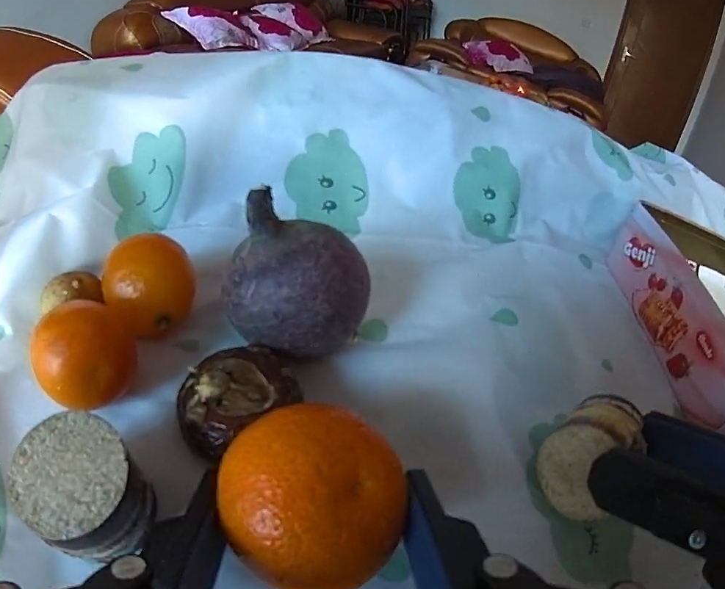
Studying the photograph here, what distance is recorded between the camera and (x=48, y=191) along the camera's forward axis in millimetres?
188

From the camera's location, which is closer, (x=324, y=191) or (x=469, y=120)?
(x=324, y=191)

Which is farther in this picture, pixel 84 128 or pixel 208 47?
pixel 208 47

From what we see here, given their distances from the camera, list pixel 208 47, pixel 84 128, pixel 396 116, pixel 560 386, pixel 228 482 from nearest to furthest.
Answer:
pixel 228 482 < pixel 560 386 < pixel 84 128 < pixel 396 116 < pixel 208 47

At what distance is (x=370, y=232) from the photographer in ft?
0.745

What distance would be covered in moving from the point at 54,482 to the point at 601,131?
11.867 feet

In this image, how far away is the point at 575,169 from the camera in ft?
0.880

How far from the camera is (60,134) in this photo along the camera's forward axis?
0.630 feet

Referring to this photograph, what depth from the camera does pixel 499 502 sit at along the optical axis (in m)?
0.128

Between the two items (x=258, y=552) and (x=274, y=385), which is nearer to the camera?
(x=258, y=552)

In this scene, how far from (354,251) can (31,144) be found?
0.631ft

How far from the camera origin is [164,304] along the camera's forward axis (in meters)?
0.145

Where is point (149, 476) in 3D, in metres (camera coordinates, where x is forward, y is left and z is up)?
(0.113, 0.062, -0.052)

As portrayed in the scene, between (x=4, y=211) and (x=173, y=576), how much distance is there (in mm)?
232

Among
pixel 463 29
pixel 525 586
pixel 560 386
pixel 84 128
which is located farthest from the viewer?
pixel 463 29

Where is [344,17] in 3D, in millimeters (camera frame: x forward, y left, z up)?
(3556, 84, 2552)

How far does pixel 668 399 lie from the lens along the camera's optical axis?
0.183 meters

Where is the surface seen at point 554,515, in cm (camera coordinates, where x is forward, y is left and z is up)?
(12.7, -6.6, -7.0)

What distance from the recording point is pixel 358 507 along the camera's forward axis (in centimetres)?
8.7

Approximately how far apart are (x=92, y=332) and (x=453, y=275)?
15.8cm

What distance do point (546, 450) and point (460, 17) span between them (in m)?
4.482

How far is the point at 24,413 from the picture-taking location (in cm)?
11.5

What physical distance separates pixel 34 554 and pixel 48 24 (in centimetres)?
254.7
